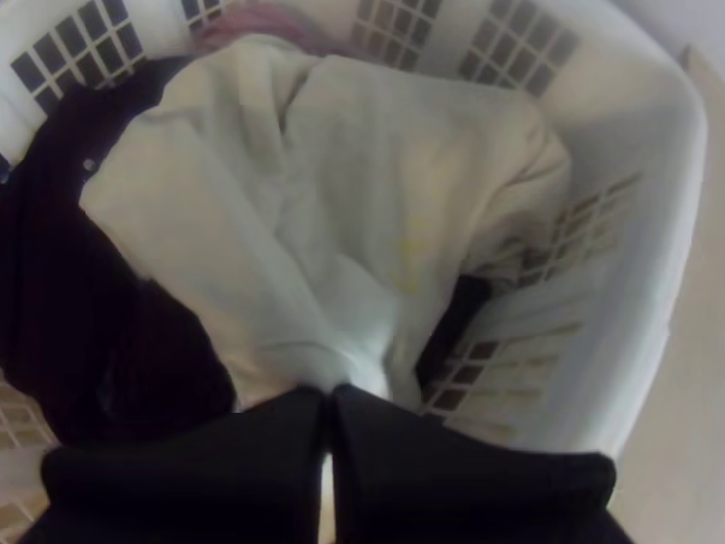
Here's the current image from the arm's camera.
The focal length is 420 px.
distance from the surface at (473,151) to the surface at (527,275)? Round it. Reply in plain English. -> The distance from the surface at (473,151) to the surface at (527,275) is 10 cm.
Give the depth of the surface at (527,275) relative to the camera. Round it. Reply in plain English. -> The surface at (527,275) is at a depth of 29 cm.
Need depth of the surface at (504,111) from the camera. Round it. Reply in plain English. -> The distance between the lens and the surface at (504,111) is 27 cm.
